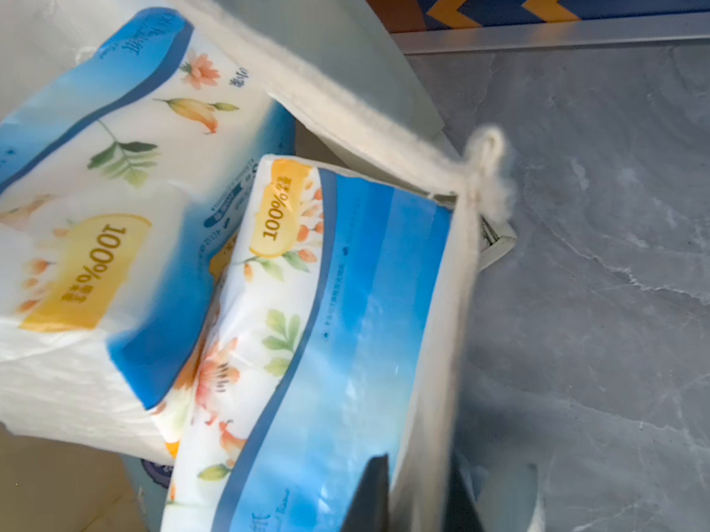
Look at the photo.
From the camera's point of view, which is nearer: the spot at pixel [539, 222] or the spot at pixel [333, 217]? spot at pixel [333, 217]
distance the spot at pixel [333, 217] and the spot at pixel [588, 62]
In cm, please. 28.9
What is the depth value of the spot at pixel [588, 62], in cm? 30.3
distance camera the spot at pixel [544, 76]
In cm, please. 31.6
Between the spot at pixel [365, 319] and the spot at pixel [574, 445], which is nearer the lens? spot at pixel [365, 319]
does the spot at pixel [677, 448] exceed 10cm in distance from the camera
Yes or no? Yes
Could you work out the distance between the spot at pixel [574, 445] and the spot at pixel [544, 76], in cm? 25.2
